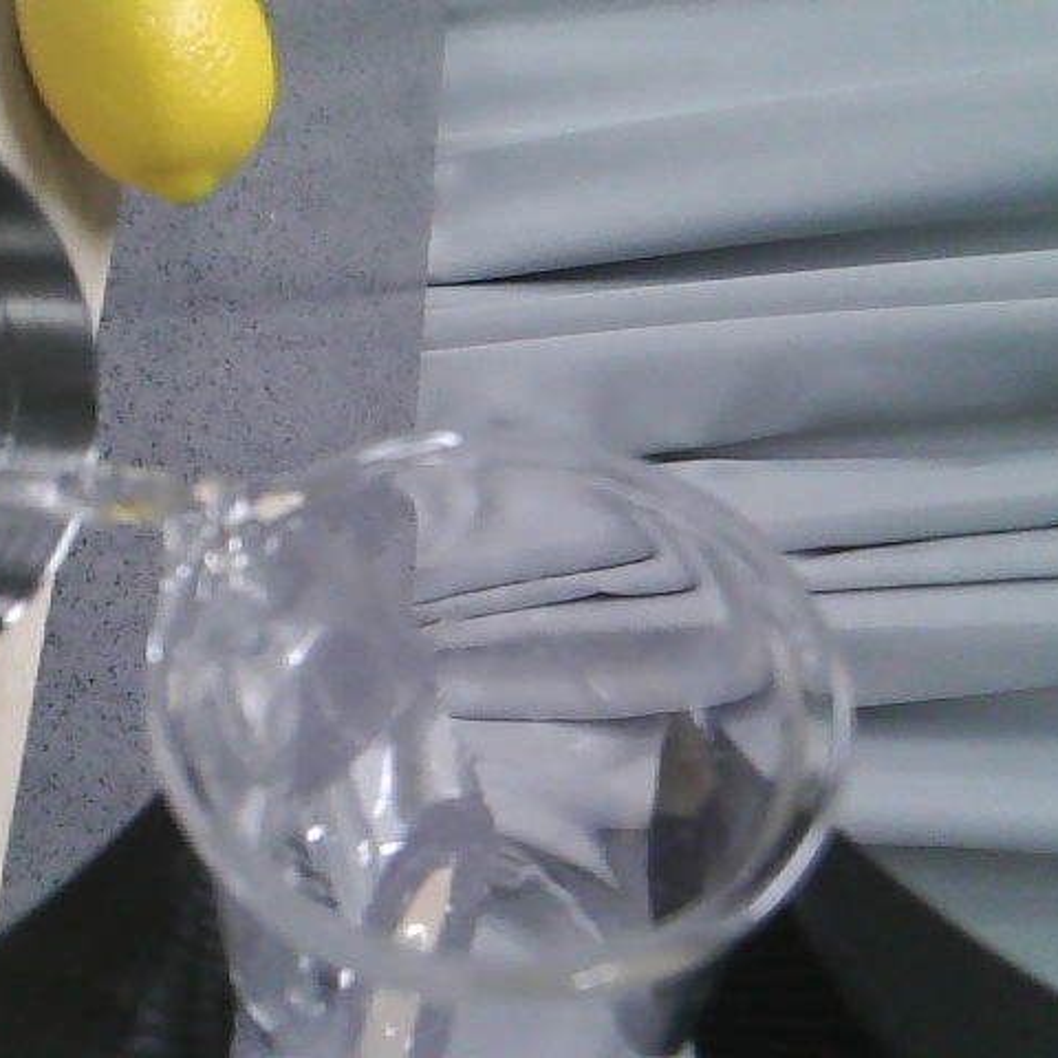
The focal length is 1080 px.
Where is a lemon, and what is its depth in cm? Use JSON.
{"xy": [164, 87], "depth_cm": 28.5}
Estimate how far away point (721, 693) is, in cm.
10.1
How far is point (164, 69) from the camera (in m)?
0.284
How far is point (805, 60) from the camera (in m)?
0.667
